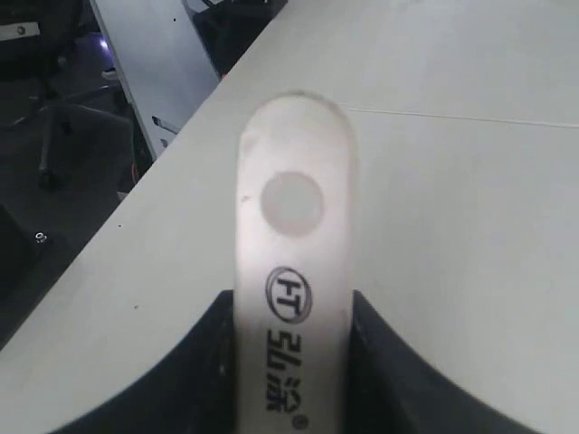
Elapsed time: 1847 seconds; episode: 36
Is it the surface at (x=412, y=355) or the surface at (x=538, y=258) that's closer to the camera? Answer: surface at (x=412, y=355)
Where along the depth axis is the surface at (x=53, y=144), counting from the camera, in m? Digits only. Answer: 1.908
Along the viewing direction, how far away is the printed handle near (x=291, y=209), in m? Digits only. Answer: 0.090
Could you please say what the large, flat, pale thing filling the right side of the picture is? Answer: It looks like a tabletop.
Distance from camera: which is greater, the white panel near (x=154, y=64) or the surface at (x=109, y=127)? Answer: surface at (x=109, y=127)
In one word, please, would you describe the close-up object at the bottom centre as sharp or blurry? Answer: Blurry
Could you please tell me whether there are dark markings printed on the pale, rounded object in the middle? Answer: Yes, there are dark markings printed on it.
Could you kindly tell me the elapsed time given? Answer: 1847 seconds
